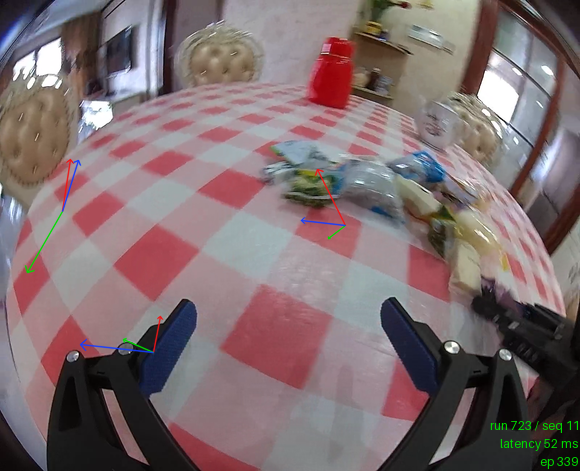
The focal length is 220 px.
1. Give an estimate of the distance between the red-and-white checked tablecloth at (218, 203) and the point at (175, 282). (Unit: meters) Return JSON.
{"result_m": 0.092}
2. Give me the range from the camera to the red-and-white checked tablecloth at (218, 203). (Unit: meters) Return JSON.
{"result_m": 0.207}
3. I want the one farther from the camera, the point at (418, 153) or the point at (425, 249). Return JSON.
{"result": "point at (418, 153)"}
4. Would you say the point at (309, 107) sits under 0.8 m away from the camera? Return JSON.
{"result": true}
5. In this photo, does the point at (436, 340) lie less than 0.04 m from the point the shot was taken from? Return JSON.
{"result": false}
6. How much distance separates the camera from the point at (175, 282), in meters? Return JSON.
{"result_m": 0.143}
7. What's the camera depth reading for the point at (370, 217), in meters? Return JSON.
{"result_m": 0.232}
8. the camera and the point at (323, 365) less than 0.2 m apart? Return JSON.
{"result": true}
